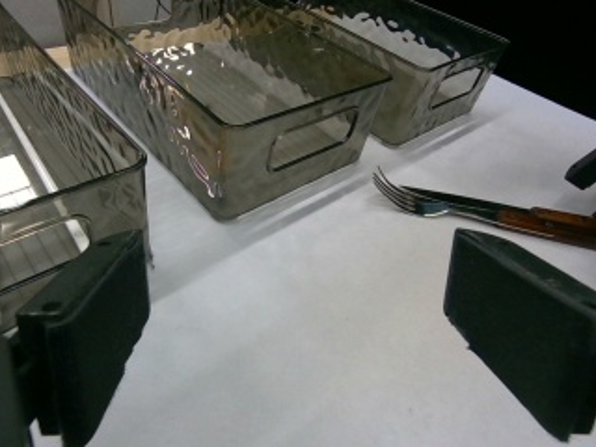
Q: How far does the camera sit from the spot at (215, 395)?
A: 0.191 metres
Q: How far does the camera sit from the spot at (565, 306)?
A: 0.067 metres
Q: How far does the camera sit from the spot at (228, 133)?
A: 0.221 metres
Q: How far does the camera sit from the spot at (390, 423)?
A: 0.200 metres
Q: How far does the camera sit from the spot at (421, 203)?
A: 0.320 metres
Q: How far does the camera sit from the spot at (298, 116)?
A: 0.249 metres
